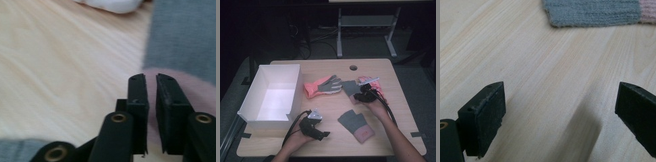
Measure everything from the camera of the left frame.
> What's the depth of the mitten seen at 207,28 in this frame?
15.0 cm
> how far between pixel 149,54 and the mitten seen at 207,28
5.6 cm
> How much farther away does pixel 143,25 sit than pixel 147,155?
4.3 cm
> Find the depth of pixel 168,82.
9.2 cm
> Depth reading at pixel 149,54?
15.6 cm
